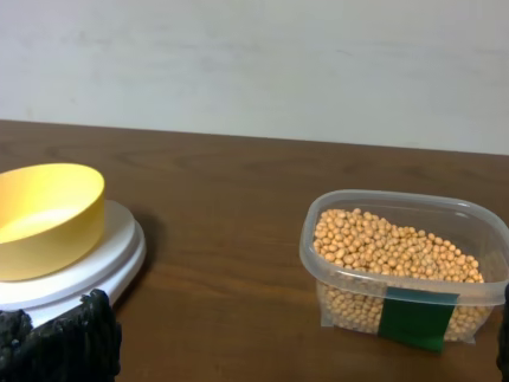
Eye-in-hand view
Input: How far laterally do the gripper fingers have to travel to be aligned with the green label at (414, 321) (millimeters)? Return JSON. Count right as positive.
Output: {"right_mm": 77}
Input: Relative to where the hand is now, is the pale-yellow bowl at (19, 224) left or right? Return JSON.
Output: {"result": "left"}
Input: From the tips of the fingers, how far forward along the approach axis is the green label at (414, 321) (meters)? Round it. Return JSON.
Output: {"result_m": 0.13}
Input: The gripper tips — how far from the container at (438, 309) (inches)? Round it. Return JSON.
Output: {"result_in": 7}
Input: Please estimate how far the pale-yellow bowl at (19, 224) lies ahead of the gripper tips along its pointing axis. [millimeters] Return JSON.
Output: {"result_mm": 211}
